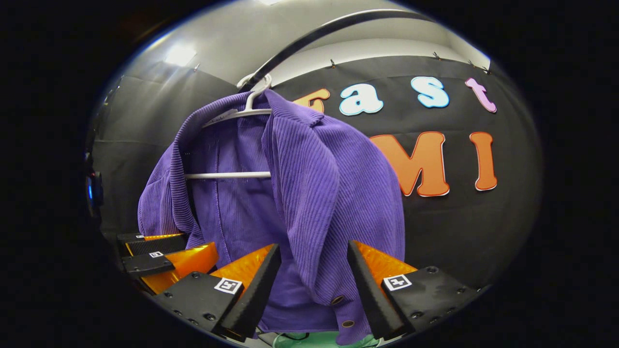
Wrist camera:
What is the depth value of pixel x=398, y=87?
A. 52.3 inches
B. 24.9 inches
B. 24.9 inches
Estimate the distance between the camera and pixel x=268, y=128.
A. 1.8 inches
B. 3.5 inches
C. 6.8 inches
D. 13.1 inches
C. 6.8 inches
the depth at pixel x=256, y=257?
A. 8.9 inches
B. 4.3 inches
C. 2.1 inches
B. 4.3 inches
From where this photo was taken, how far away is pixel x=220, y=265?
A. 3.6 inches
B. 7.7 inches
C. 1.6 inches
B. 7.7 inches
pixel x=381, y=207 further than 8.4 inches from cam
A. No
B. Yes
A. No
Tell me if pixel x=242, y=68 is beyond 14 inches from the camera.
A. No
B. Yes
B. Yes
Are the camera and pixel x=361, y=108 less than 10 inches apart?
A. Yes
B. No
B. No
